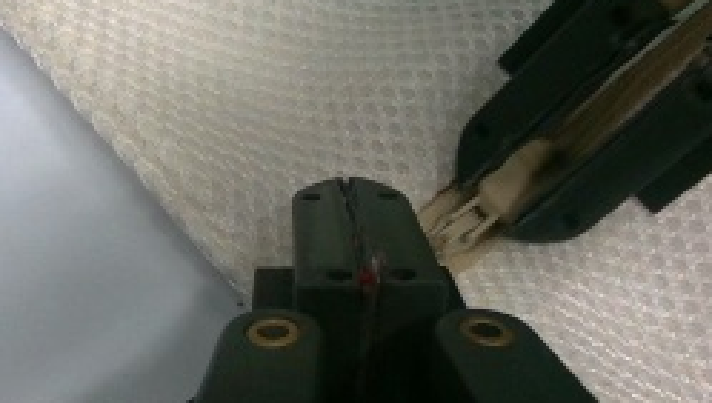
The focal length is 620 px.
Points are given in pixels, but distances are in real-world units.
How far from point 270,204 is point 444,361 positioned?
0.06 meters

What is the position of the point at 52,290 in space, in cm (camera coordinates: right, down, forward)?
(-5.3, 1.6, 10.3)

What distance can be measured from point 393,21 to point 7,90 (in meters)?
0.08

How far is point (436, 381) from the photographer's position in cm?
7.0

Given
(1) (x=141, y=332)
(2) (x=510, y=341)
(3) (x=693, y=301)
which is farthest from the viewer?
(3) (x=693, y=301)

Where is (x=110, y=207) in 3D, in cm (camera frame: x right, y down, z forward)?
(-4.6, 0.1, 11.2)

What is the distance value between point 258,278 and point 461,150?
5.2 cm

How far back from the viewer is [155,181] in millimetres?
114

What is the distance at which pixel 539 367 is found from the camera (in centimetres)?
6.6

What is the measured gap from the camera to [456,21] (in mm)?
144

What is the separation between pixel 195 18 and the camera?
133 mm

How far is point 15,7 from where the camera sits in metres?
0.12

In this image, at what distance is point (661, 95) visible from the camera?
0.333 ft

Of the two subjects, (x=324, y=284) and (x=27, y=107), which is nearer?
(x=324, y=284)

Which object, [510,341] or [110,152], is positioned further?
[110,152]

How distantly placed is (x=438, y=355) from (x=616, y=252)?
73mm

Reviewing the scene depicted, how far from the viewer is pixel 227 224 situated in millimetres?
114

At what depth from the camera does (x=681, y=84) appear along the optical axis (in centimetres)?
9.9

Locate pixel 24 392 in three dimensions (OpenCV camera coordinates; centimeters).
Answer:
(-5.4, 3.1, 9.5)

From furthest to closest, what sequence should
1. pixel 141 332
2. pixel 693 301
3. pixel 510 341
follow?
1. pixel 693 301
2. pixel 141 332
3. pixel 510 341

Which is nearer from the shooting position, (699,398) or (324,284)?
(324,284)

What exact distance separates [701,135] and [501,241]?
37 mm

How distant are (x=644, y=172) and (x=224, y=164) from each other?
73 millimetres
